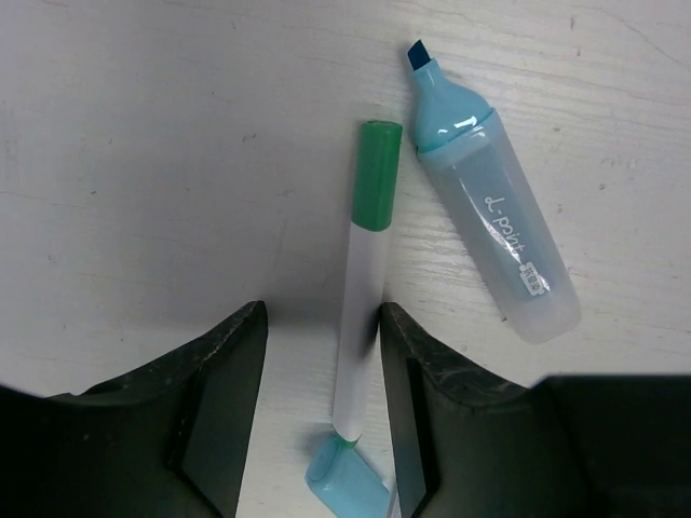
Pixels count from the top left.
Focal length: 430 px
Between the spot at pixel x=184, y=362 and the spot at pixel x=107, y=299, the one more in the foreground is the spot at pixel x=184, y=362.
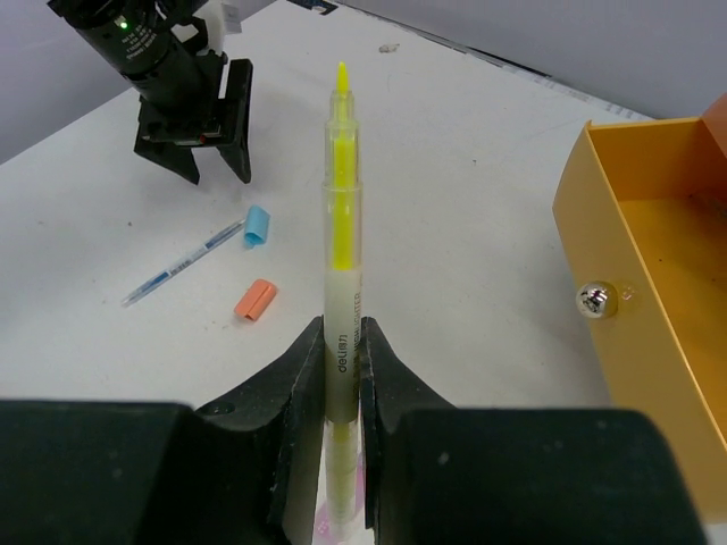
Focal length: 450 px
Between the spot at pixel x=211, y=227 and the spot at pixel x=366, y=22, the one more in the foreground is the spot at pixel x=211, y=227.
